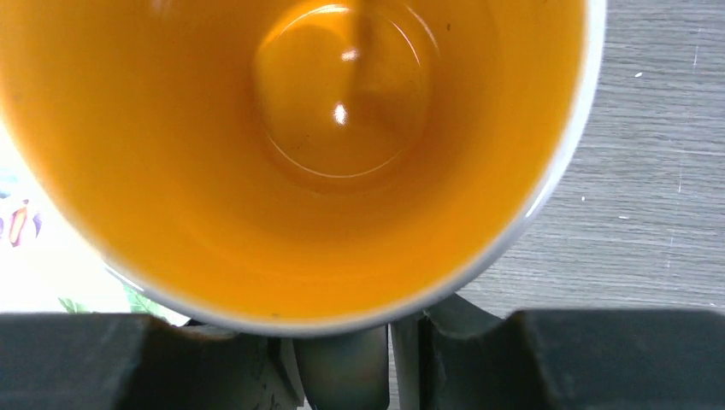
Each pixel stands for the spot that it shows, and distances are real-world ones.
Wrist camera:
Query: How far is the spot at pixel <211, 378> away from the spot at pixel <588, 43>? No need to be exact. Use a full sentence.
Result: The estimated distance from the spot at pixel <588, 43> to the spot at pixel <211, 378> is 7 cm.
Query: How far is the spot at pixel <139, 231> from where the picture was taken? No need to be exact. Use a full sentence.
Result: Measured from the camera, the spot at pixel <139, 231> is 6 cm away.
Query: Is the camera more than 10 cm away from the spot at pixel <704, 92>? Write 1 for yes and 0 for no.
Result: 1
Query: the depth at the spot at pixel <211, 378>? No need to be exact. Use a full sentence.
Result: The distance from the camera to the spot at pixel <211, 378> is 5 cm.
Query: At what distance from the camera does the spot at pixel <198, 279> appear? No need to be exact. Use a full sentence.
Result: Measured from the camera, the spot at pixel <198, 279> is 6 cm away.
Query: I want to know how far the spot at pixel <20, 254> is from the camera. No need to be exact. Use a full sentence.
Result: From where the picture was taken, the spot at pixel <20, 254> is about 19 cm away.
Query: How far into the scene is the spot at pixel <684, 26>, counting from the camera? No need to be exact. Use a full sentence.
Result: Measured from the camera, the spot at pixel <684, 26> is 15 cm away.
Query: Depth reading at the spot at pixel <588, 43>? No need to be exact. Use a full sentence.
Result: The distance from the camera to the spot at pixel <588, 43> is 5 cm.
